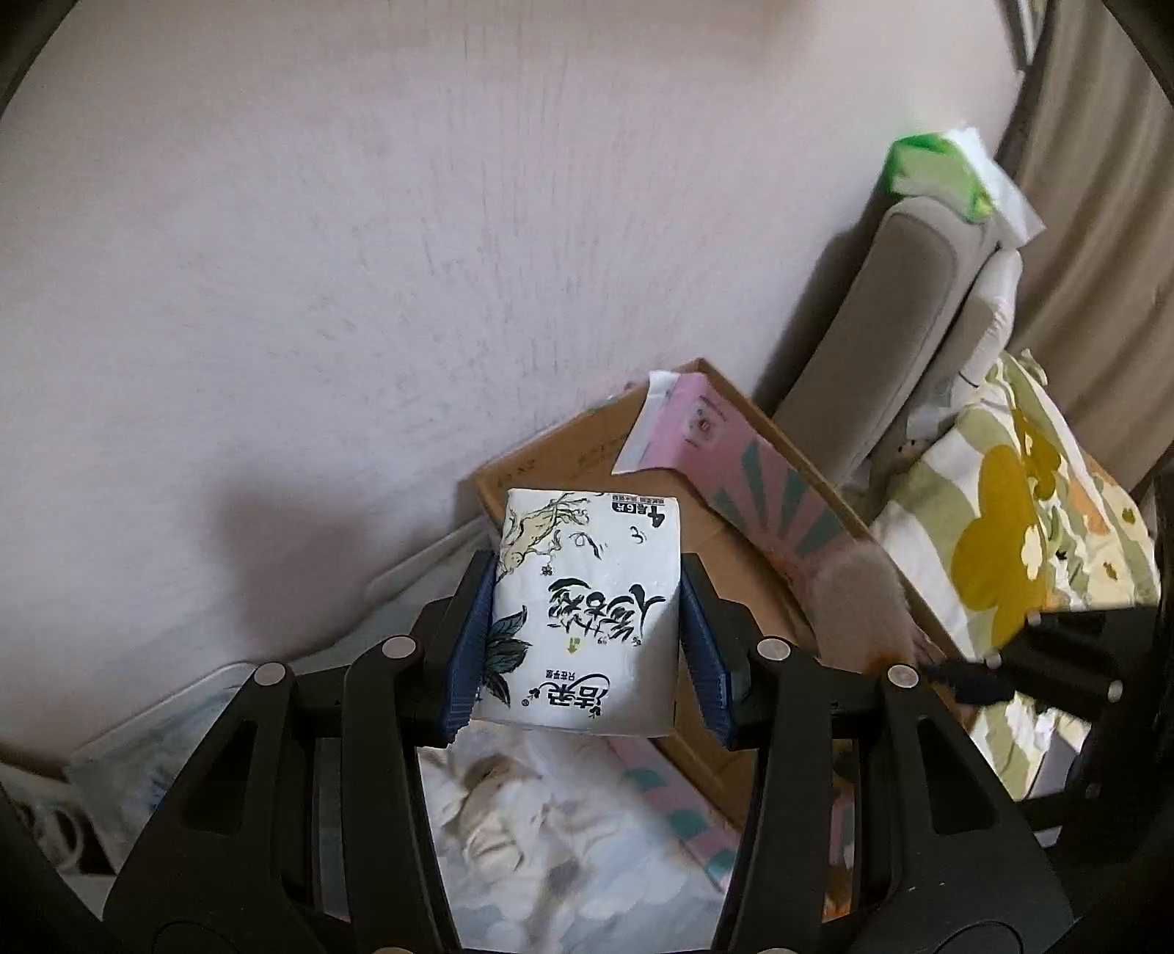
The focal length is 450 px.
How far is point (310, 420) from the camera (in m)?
0.147
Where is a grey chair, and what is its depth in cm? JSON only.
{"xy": [896, 309], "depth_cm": 32.5}
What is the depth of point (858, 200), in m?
0.303
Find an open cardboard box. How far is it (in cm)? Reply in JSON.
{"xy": [722, 539], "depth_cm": 33.3}
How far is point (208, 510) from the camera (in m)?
0.133
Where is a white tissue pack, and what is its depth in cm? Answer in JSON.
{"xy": [588, 610], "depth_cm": 10.1}
